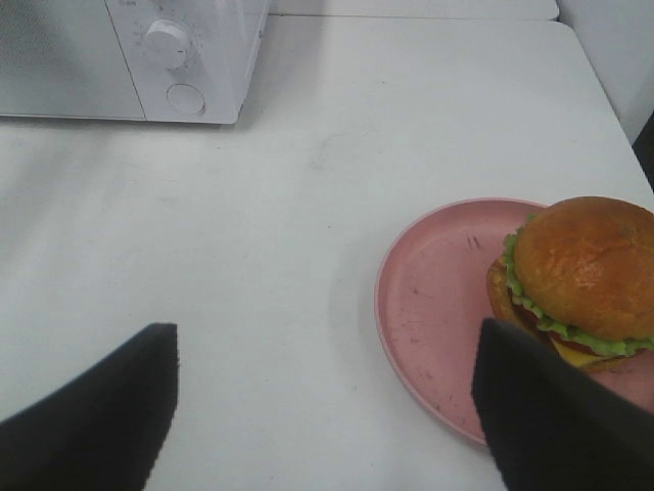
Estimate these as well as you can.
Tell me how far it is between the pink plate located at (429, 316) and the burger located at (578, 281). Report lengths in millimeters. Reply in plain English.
The straight-line distance between the pink plate located at (429, 316) and the burger located at (578, 281) is 118 mm.
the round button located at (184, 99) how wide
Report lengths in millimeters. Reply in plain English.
The width of the round button located at (184, 99) is 35 mm.
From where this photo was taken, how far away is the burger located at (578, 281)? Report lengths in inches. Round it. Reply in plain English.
The depth of the burger located at (578, 281) is 12 in.
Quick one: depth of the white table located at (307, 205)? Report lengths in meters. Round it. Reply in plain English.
The camera sees the white table located at (307, 205) at a depth of 0.47 m.
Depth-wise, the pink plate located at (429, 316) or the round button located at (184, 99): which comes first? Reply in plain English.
Of the pink plate located at (429, 316) and the round button located at (184, 99), the one in front from the camera's view is the pink plate.
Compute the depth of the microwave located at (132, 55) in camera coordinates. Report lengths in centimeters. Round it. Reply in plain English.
The depth of the microwave located at (132, 55) is 46 cm.
